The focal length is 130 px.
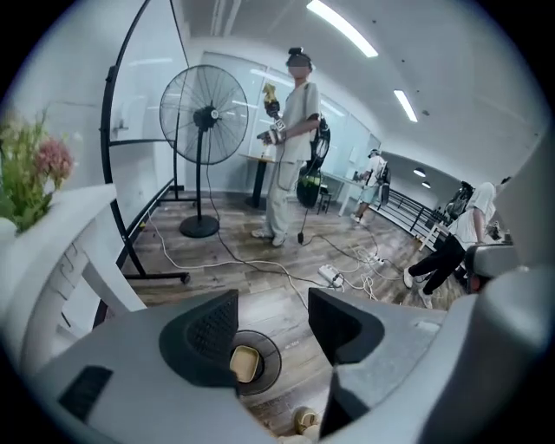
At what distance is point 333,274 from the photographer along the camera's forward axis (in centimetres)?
110.6

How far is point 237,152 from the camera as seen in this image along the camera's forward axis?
211.1cm

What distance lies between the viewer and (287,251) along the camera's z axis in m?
1.296

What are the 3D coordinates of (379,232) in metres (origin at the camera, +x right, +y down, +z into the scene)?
(2.265, 0.193, 2.498)

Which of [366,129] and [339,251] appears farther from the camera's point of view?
[366,129]

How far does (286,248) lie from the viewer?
4.394 ft

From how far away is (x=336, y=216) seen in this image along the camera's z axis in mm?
2632

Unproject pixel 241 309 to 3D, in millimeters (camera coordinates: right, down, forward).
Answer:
(-223, 526, 715)

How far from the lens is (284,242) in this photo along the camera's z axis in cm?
142.7

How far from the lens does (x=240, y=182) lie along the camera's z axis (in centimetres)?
243.1

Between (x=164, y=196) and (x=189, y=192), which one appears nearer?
(x=164, y=196)

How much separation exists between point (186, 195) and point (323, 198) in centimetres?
266.5

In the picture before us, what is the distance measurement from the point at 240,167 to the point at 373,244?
2721 mm

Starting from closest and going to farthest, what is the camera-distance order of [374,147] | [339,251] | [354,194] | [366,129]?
1. [339,251]
2. [366,129]
3. [374,147]
4. [354,194]

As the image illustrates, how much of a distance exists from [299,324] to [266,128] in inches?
108.88

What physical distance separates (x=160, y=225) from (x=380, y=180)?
11.819ft

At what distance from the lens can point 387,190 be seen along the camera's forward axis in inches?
86.58

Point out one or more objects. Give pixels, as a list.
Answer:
- bin [270, 368]
